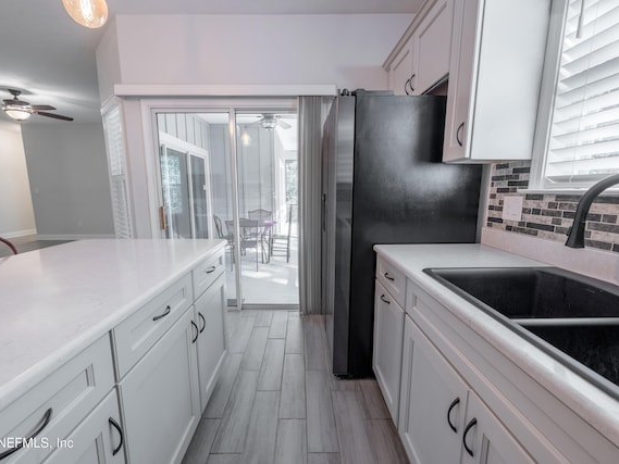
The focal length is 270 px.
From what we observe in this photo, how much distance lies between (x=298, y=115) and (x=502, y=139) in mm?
1695

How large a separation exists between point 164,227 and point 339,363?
2202 millimetres

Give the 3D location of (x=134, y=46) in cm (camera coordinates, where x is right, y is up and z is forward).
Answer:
(-159, 169, 241)

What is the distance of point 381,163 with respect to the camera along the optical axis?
163 cm

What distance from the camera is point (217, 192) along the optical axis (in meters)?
2.87

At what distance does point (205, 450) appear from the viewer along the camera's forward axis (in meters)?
1.35

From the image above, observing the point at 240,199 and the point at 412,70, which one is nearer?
the point at 412,70

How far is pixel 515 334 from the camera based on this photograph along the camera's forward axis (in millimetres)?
689

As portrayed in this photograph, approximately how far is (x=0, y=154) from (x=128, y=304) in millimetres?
9175

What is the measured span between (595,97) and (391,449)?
5.91ft

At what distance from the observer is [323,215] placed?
2.32 metres

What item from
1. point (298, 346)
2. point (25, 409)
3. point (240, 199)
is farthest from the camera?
point (240, 199)

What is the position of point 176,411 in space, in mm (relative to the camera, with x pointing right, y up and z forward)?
(-571, -770, 1146)

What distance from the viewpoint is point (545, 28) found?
1243mm

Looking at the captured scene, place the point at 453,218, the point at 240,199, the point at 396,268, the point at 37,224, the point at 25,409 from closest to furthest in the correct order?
the point at 25,409
the point at 396,268
the point at 453,218
the point at 240,199
the point at 37,224

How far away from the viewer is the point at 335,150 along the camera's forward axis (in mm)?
1653

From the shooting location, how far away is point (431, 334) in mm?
1051

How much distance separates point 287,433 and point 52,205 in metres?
8.11

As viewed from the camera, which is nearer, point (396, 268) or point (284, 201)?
point (396, 268)

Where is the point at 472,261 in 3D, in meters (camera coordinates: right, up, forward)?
(0.77, -0.14, 1.31)

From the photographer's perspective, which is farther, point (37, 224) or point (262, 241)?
point (37, 224)

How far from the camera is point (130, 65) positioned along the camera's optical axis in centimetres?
243

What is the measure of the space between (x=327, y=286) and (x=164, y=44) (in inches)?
103
